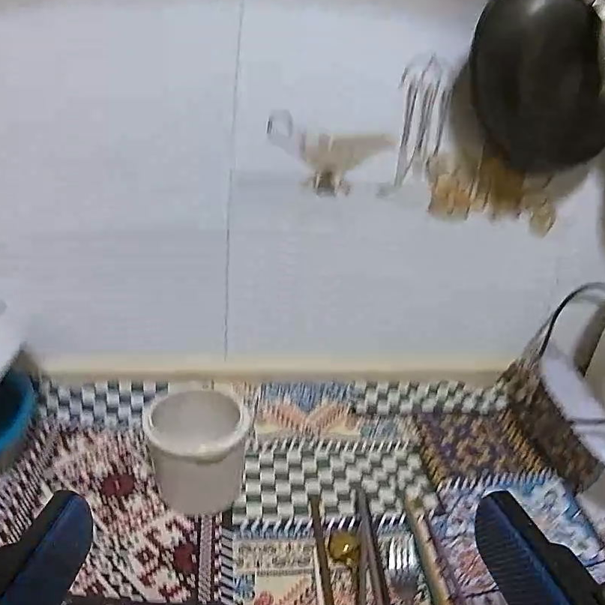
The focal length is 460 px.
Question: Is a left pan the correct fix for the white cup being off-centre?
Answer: yes

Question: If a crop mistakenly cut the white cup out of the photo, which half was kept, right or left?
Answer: right

